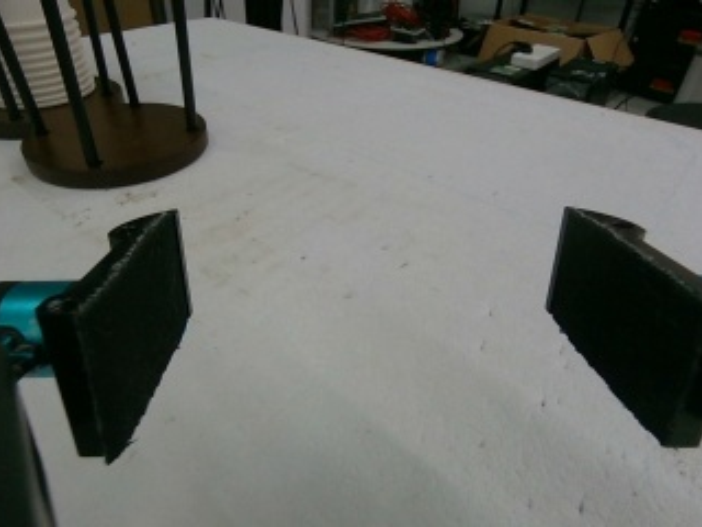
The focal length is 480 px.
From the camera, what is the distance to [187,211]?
238 mm

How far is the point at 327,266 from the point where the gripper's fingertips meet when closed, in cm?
9.6

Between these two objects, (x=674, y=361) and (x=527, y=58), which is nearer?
(x=674, y=361)

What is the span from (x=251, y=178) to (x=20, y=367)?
210mm

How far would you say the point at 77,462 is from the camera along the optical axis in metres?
0.13

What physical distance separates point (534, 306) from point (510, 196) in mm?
90

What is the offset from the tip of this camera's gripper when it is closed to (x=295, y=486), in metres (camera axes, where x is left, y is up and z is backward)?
(0.019, -0.055, -0.017)

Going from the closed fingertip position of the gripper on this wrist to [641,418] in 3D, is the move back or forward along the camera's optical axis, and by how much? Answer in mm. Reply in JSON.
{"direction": "back", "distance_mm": 29}

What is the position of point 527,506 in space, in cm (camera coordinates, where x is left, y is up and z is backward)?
(-4.7, -6.5, -12.9)

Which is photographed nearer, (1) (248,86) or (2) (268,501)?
(2) (268,501)

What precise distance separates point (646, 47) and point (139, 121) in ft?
8.15

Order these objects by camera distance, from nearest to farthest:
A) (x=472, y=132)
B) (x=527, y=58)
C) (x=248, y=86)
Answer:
(x=472, y=132) < (x=248, y=86) < (x=527, y=58)

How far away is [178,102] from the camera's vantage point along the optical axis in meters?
0.37

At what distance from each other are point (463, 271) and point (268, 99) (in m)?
0.24

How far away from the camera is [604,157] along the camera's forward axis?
1.017 ft

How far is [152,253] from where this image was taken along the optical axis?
88mm

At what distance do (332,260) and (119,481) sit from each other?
0.386ft

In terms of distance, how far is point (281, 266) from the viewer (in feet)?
0.68

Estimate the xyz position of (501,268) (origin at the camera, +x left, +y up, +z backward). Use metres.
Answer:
(-0.066, -0.002, -0.212)

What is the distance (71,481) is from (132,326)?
8.0 cm

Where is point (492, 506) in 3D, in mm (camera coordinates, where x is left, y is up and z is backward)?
(-38, -65, -129)

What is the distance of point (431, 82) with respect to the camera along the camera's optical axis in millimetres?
425

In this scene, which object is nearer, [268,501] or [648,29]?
[268,501]

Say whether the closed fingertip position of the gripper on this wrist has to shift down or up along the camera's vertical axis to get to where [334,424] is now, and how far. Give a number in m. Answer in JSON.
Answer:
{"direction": "down", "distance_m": 0.043}

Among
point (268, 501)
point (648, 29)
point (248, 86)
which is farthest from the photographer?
point (648, 29)

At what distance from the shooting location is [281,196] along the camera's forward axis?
254 mm

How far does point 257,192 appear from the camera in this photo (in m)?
0.26
